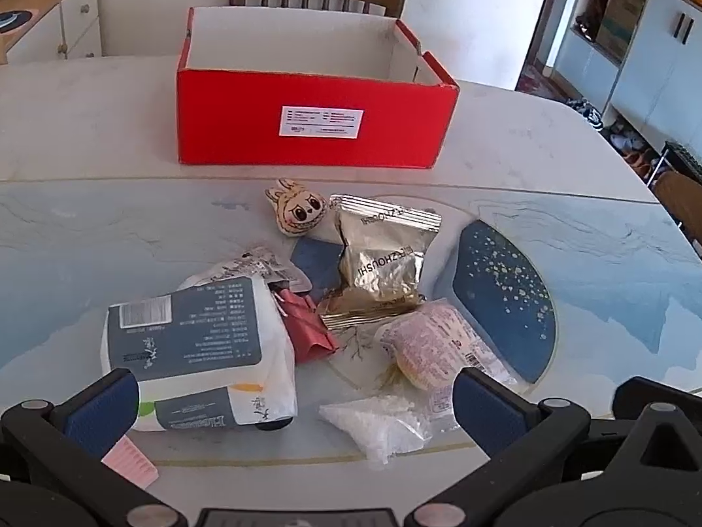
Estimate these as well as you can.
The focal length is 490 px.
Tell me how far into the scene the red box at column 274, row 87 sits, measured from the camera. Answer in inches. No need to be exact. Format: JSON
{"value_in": 17}
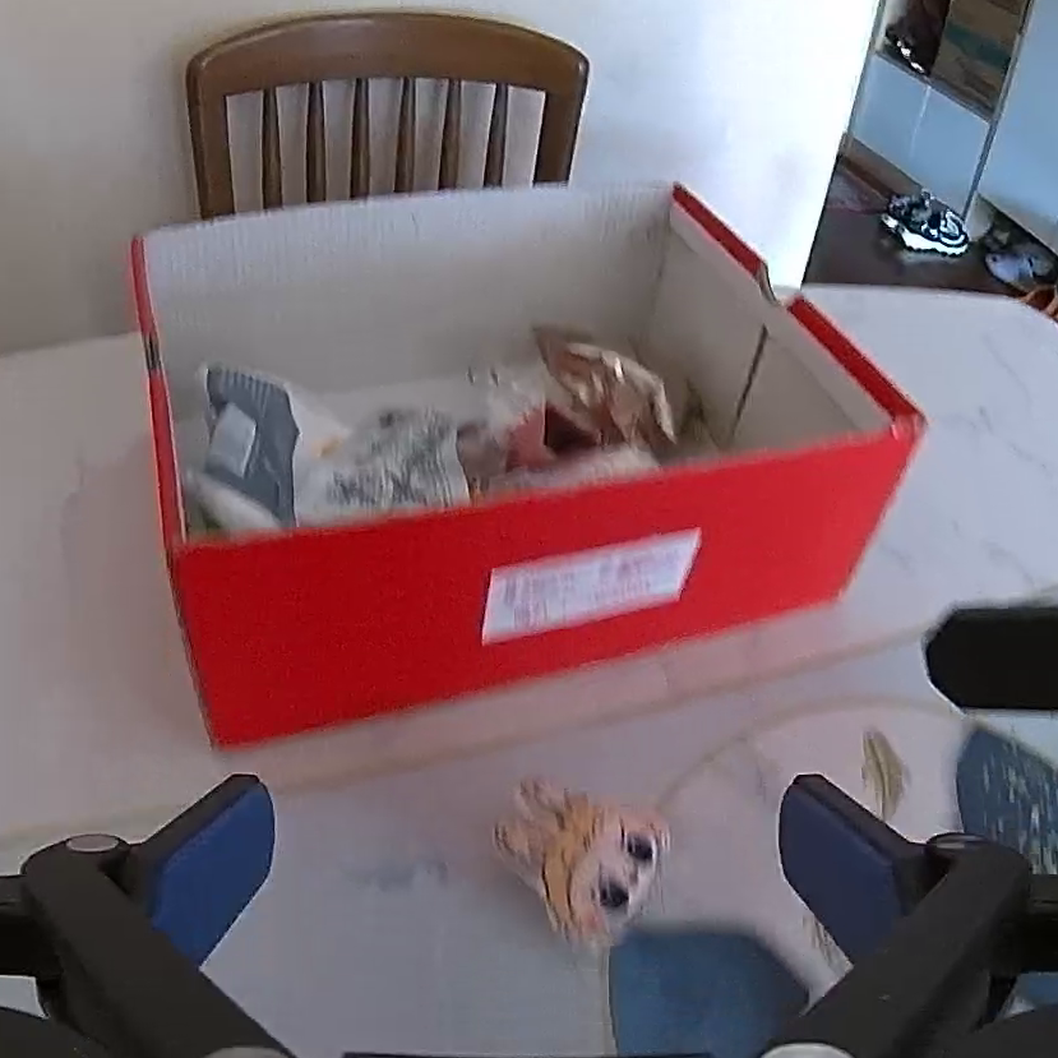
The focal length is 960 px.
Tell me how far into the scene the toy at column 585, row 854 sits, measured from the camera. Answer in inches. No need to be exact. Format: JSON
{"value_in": 12}
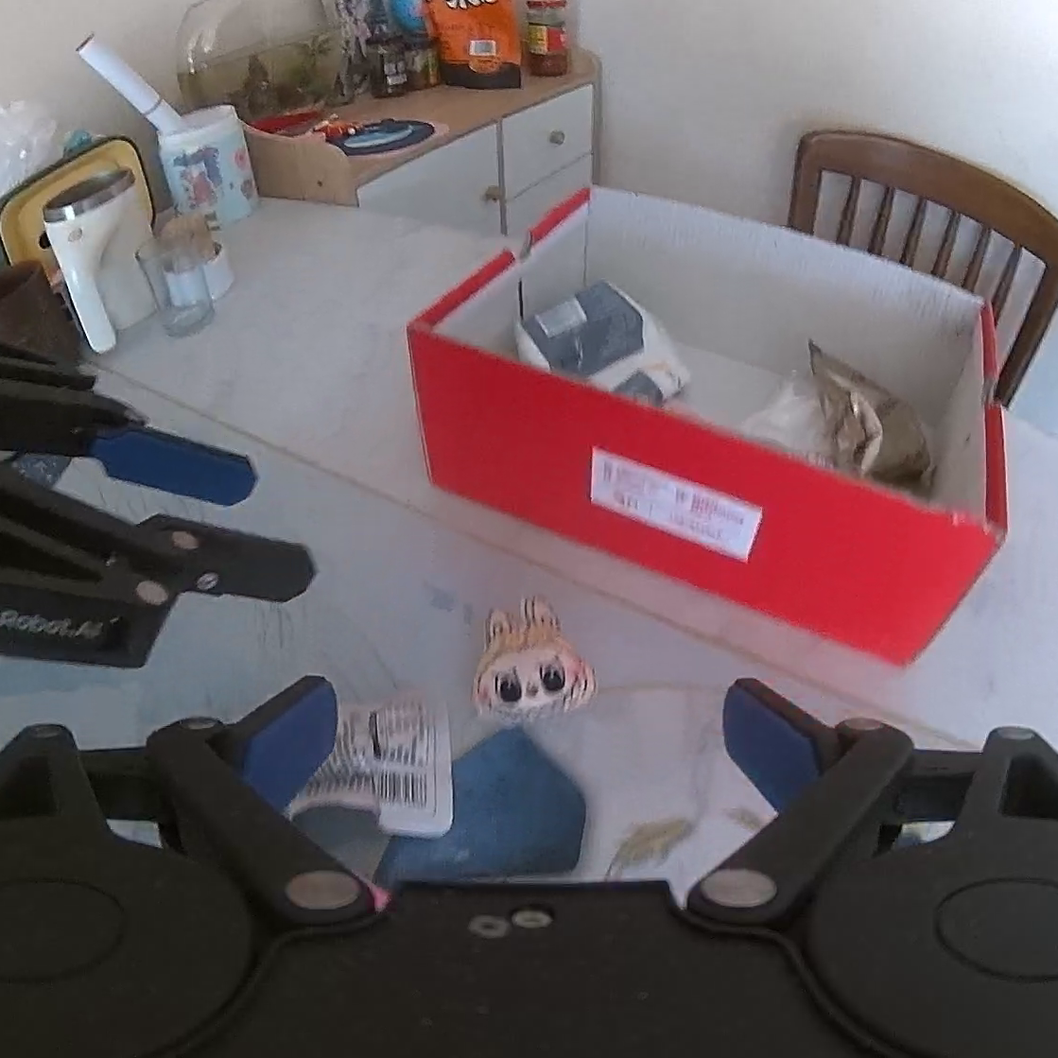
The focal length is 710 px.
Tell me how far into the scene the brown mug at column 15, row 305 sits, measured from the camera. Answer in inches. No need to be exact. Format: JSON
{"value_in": 17}
